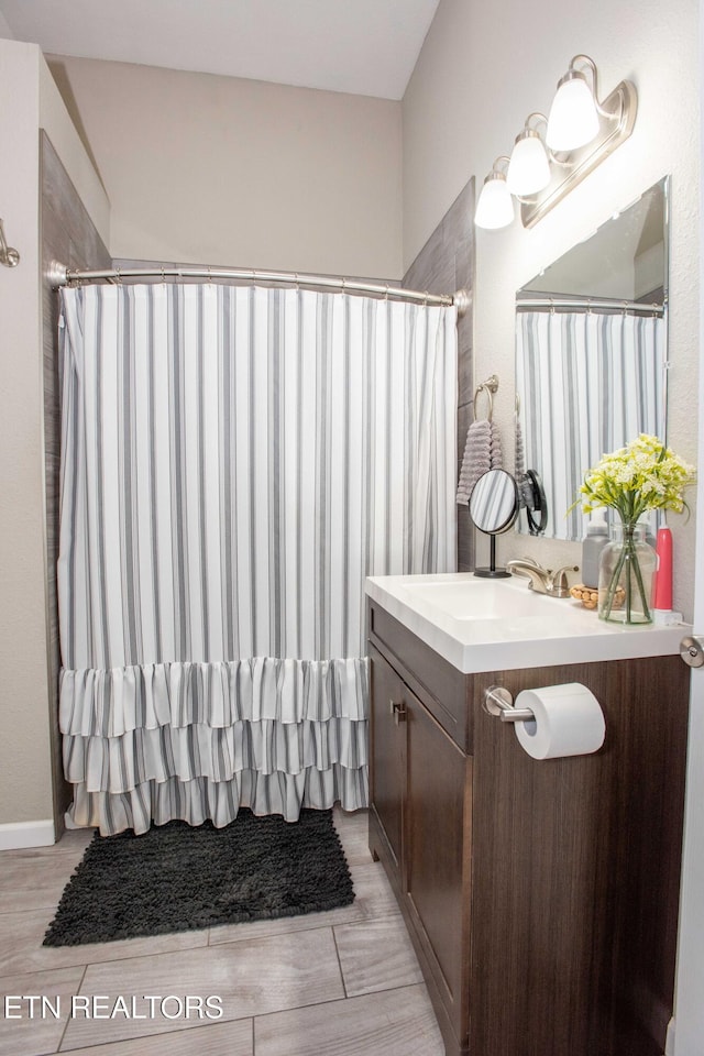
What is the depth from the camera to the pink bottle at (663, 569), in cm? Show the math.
Edges: (664, 526), (662, 612)
Real span across the line of sight ≈ 16.7 cm
Apparent span = √((664 − 662)² + (612 − 526)²) = 86 px
Focal length ≈ 540 px
Distance from the camera = focal length × real span / apparent span = 540 × 16.7 / 86 = 104.9 cm
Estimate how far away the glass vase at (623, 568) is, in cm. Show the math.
Edges: (639, 523), (629, 625)
Real span across the line of sight ≈ 20.2 cm
Apparent span = √((639 − 629)² + (625 − 523)²) = 102 px
Distance from the camera = focal length × real span / apparent span = 540 × 20.2 / 102 = 106.9 cm
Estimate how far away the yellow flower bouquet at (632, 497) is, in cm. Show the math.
Edges: (656, 437), (599, 617)
Real span across the line of sight ≈ 36.4 cm
Apparent span = √((656 − 599)² + (617 − 437)²) = 189 px
Distance from the camera = focal length × real span / apparent span = 540 × 36.4 / 189 = 104.0 cm
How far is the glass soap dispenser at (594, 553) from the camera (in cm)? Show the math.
Edges: (603, 510), (585, 587)
Real span across the line of sight ≈ 18.3 cm
Apparent span = √((603 − 585)² + (587 − 510)²) = 79 px
Distance from the camera = focal length × real span / apparent span = 540 × 18.3 / 79 = 125.1 cm
